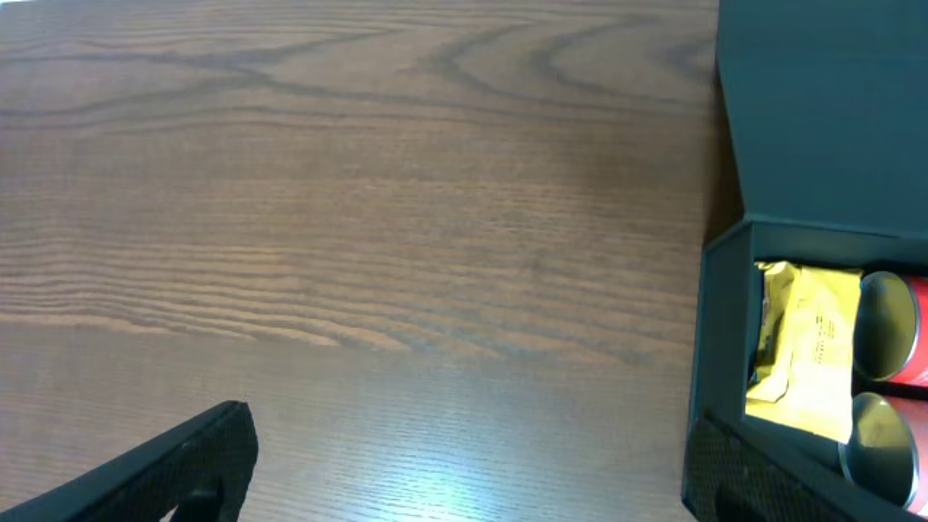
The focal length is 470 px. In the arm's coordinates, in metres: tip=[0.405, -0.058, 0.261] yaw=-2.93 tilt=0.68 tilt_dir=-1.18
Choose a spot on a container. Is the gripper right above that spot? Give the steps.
Container: at (891, 342)
Going straight down, the gripper lands at: (517, 382)
Error right in the image ≈ 0.222 m
Error up in the image ≈ 0.027 m
Image right, in the arm's axes = (cos(yaw), sin(yaw)) = (cos(-2.93), sin(-2.93)) = (-0.978, -0.210)
Image up, in the arm's axes = (-sin(yaw), cos(yaw)) = (0.210, -0.978)
Move = error right × image right + error up × image up = 0.222 × (-0.978, -0.210) + 0.027 × (0.210, -0.978) = (-0.211, -0.073) m
New position = tip + move = (0.405, -0.058) + (-0.211, -0.073) = (0.194, -0.131) m
Distance to move = √((-0.211)² + (-0.073)²) = 0.223 m
Lined up (within 0.02 m)? 0.223 ≥ 0.02, so no
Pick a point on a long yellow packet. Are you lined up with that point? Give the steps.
Long yellow packet: at (801, 392)
Going straight down, the gripper lands at: (517, 382)
Error right in the image ≈ 0.181 m
Error up in the image ≈ -0.003 m
Image right, in the arm's axes = (cos(yaw), sin(yaw)) = (cos(-2.93), sin(-2.93)) = (-0.978, -0.210)
Image up, in the arm's axes = (-sin(yaw), cos(yaw)) = (0.210, -0.978)
Move = error right × image right + error up × image up = 0.181 × (-0.978, -0.210) + (-0.003) × (0.210, -0.978) = (-0.178, -0.035) m
New position = tip + move = (0.405, -0.058) + (-0.178, -0.035) = (0.227, -0.093) m
Distance to move = √((-0.178)² + (-0.035)²) = 0.181 m
Lined up (within 0.02 m)? 0.181 ≥ 0.02, so no
